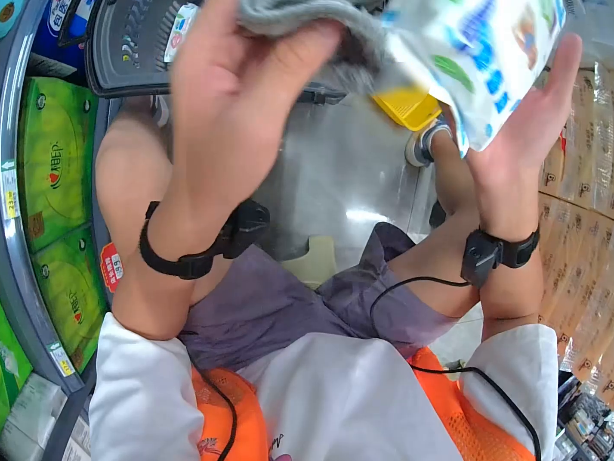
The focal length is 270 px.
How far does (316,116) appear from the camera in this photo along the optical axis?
2.249 feet

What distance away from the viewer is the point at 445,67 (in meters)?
0.091

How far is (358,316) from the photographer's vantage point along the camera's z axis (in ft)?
1.460

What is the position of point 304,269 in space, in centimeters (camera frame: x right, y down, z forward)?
(-0.6, 9.2, 62.6)

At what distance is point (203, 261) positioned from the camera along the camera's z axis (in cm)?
20.6

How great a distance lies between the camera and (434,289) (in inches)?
13.74

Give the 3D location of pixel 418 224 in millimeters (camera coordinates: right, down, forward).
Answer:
(380, -21, 852)

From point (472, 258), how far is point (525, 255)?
0.234 feet

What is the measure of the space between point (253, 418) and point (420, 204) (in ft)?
2.620

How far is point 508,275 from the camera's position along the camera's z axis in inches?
9.40

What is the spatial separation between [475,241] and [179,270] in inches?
10.32

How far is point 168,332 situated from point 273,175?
549 millimetres

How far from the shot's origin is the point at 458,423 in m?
0.190

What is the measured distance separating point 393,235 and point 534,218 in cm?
40.5

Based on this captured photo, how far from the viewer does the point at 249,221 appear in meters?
0.222

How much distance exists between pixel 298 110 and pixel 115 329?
660 millimetres

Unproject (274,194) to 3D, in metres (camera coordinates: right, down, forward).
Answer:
(-0.092, -0.103, 0.750)

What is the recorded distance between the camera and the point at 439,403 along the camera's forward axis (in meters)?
0.239
